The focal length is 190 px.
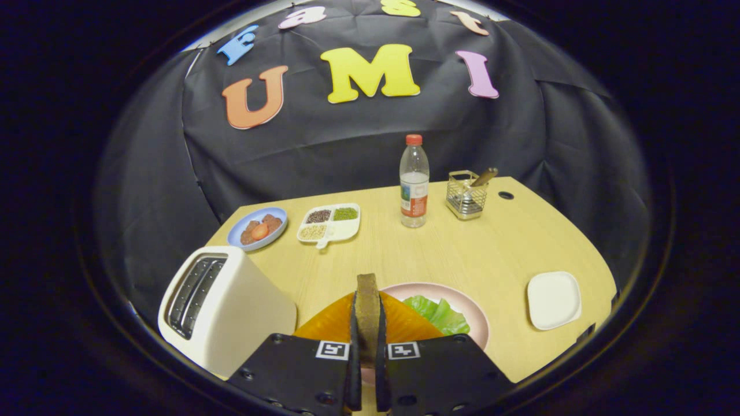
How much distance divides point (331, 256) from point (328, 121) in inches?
21.67

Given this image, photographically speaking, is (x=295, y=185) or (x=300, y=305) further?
(x=295, y=185)

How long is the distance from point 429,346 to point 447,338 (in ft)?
0.04

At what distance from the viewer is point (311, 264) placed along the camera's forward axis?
35.4cm

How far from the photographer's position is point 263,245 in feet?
1.31

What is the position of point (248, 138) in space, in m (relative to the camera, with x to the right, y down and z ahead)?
(-0.510, -0.339, 0.560)

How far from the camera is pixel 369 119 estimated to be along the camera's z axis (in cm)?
61.7

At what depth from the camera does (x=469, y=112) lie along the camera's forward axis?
600 millimetres

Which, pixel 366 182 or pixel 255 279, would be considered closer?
pixel 255 279

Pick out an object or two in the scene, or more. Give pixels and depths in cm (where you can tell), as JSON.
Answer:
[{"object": "wooden table", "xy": [462, 248], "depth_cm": 35.8}, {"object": "water bottle", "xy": [414, 184]}, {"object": "leafy greens", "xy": [437, 312], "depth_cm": 21.0}, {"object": "small white square tray", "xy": [553, 299]}, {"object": "tomato", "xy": [258, 228], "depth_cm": 44.0}, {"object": "cream toaster", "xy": [231, 306]}]

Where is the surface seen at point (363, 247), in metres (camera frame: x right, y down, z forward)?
(-0.024, 0.085, 0.393)

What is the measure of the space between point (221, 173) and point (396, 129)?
0.78 meters

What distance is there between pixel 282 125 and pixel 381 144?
39.9 centimetres

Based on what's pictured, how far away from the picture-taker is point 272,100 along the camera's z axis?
19.91 inches

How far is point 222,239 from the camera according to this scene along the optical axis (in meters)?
0.44

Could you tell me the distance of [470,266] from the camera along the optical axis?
30.9cm

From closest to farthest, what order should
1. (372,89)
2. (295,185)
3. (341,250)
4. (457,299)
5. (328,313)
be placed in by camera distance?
(328,313), (457,299), (341,250), (372,89), (295,185)

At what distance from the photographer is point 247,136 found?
55.3 cm
